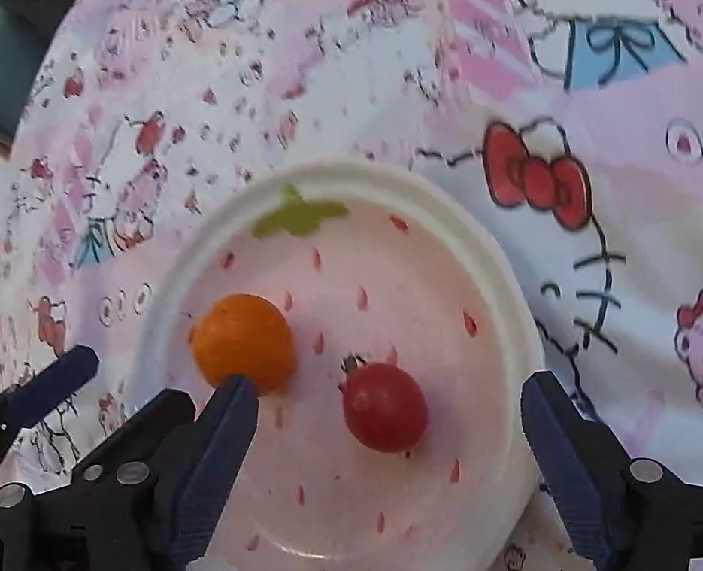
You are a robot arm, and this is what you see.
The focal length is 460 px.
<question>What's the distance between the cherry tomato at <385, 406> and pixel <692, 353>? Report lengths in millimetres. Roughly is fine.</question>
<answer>103 mm or so.</answer>
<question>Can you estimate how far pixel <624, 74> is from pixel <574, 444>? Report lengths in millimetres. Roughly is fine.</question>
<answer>I'd say 136 mm.</answer>
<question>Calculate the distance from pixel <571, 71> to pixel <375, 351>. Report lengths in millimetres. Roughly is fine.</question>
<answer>Around 137 mm, point to point.</answer>
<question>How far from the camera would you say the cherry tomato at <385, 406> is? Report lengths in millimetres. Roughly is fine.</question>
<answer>That's 153 mm.</answer>
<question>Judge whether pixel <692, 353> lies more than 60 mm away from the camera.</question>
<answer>yes</answer>
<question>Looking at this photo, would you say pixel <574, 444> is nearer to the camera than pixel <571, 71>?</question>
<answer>yes</answer>
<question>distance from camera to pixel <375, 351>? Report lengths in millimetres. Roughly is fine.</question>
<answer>The camera is 188 mm from pixel <375, 351>.</answer>
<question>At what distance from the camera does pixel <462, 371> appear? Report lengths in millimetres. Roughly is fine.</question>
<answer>About 162 mm from the camera.</answer>
